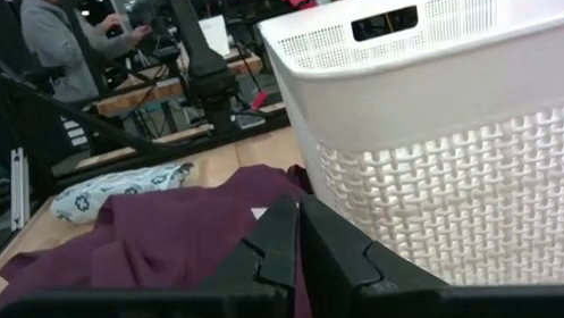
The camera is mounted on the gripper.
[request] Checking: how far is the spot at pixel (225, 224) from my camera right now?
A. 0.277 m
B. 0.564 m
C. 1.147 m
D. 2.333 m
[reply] A
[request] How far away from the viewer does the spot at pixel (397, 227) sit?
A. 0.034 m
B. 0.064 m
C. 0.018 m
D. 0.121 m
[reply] D
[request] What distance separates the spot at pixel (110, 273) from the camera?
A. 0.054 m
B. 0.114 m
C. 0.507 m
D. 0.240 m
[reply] D
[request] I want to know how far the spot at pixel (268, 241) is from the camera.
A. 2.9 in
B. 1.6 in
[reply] A
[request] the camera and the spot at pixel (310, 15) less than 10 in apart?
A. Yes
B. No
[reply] B
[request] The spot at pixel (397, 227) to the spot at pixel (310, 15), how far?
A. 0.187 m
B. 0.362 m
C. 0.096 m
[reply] B
